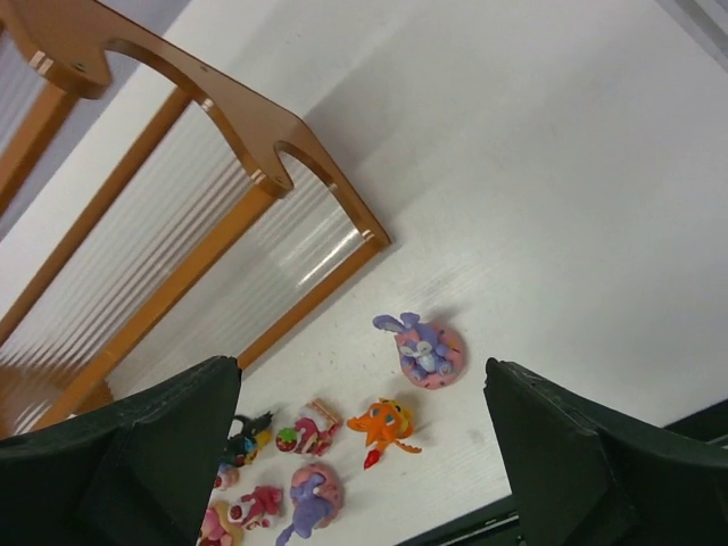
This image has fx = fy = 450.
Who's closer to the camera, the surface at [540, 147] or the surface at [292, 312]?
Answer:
surface at [540, 147]
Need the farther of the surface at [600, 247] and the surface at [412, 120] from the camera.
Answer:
surface at [412, 120]
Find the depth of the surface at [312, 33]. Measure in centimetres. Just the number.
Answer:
48.0
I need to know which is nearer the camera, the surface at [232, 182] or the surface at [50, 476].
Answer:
surface at [50, 476]
